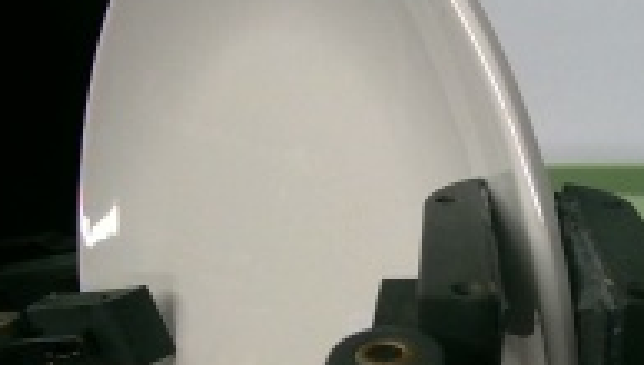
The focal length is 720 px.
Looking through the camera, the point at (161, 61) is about 0.21 meters away.
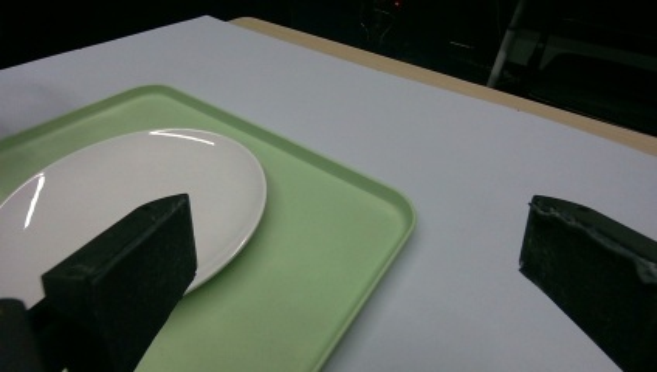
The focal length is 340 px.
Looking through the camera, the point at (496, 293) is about 0.23 meters away.
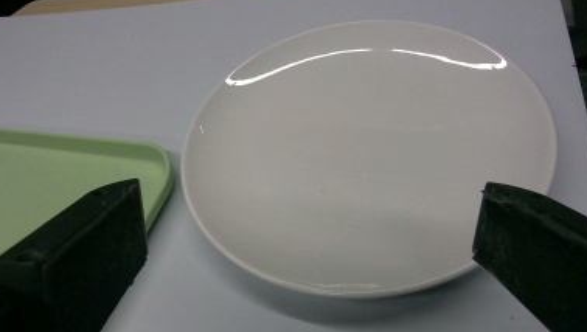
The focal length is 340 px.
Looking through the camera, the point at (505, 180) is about 0.17 meters away.
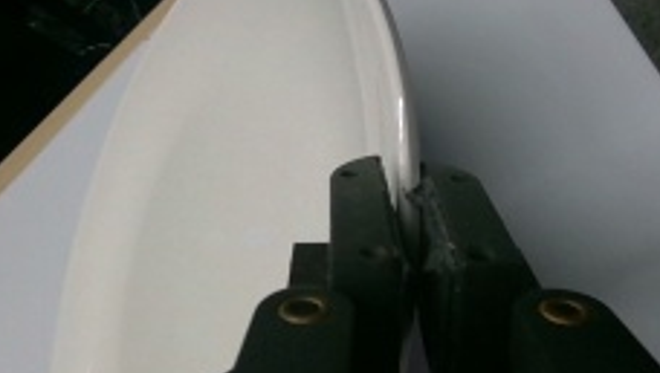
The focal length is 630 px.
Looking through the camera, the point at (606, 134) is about 0.14 meters away.
